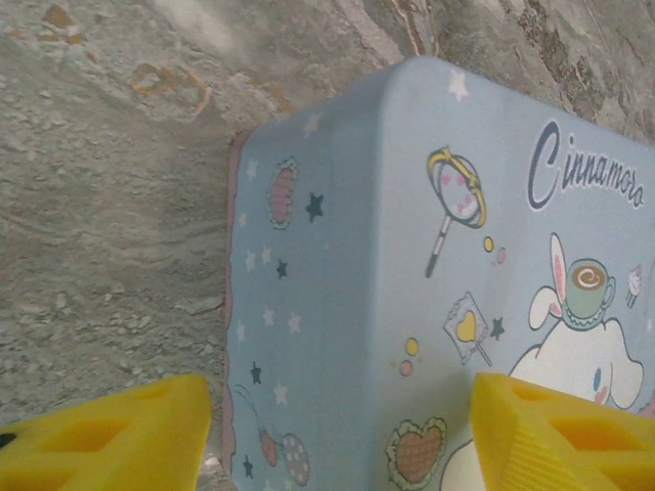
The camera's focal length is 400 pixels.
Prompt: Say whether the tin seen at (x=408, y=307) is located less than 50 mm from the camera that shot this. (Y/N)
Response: N.

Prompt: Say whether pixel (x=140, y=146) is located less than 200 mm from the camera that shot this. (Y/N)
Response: Y.

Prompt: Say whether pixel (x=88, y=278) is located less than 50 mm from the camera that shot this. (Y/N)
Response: N.

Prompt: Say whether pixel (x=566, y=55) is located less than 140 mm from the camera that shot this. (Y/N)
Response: N.

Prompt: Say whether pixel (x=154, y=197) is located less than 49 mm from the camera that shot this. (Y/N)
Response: N.

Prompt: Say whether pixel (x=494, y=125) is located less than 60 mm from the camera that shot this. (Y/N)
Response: N.

